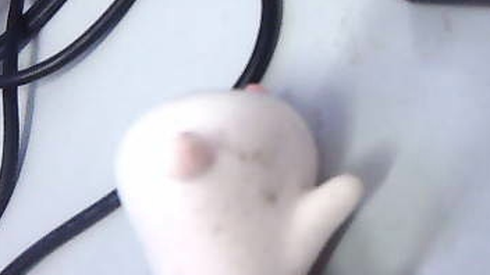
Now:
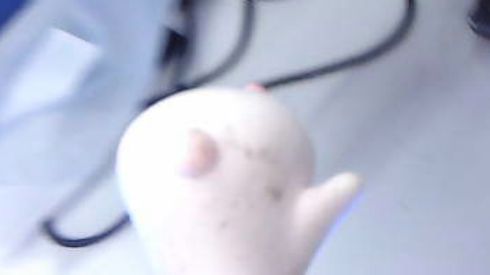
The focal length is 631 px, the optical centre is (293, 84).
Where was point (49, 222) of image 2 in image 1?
out of view
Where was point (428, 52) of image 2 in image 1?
[321, 80]
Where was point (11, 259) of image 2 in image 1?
out of view
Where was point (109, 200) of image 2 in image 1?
out of view
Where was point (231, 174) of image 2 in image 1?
moved
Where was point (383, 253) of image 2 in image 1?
out of view
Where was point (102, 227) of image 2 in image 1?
out of view
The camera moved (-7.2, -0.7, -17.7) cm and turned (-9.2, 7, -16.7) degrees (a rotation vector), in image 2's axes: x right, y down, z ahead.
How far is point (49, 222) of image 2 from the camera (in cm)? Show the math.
Same point in image 1: out of view, so can't triangulate
Depth ≈ 34.3 cm
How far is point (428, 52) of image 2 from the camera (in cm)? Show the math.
Same point in image 1: (321, 80)
Lens distortion: small
With the camera's turn undone = (321, 80) rotated by (9.2, -7, 16.7) degrees = (259, -24)
Shift in x = 259 - 428 = -169 px
Pixels from centre = 259 - 293 = -34 px
Depth = (focal length · move right - pixels from centre · move ahead) / shift = (631 · (-7.2) - (-34) · (-17.7)) / (-169) = (-4543.2 - 601.8) / (-169) = -5145 / (-169) = 30.4 cm
